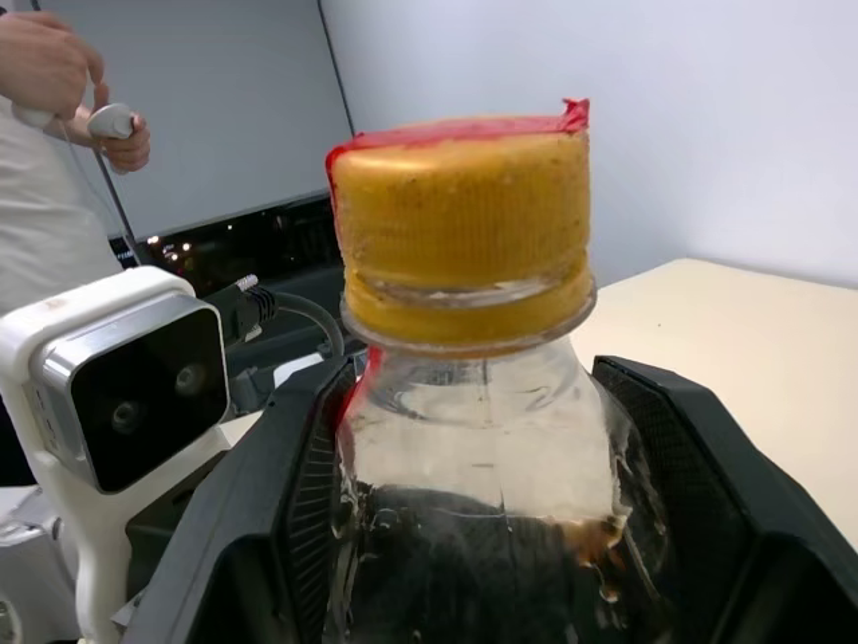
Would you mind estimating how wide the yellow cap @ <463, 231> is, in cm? 3.2
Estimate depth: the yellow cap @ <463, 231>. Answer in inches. 2.3
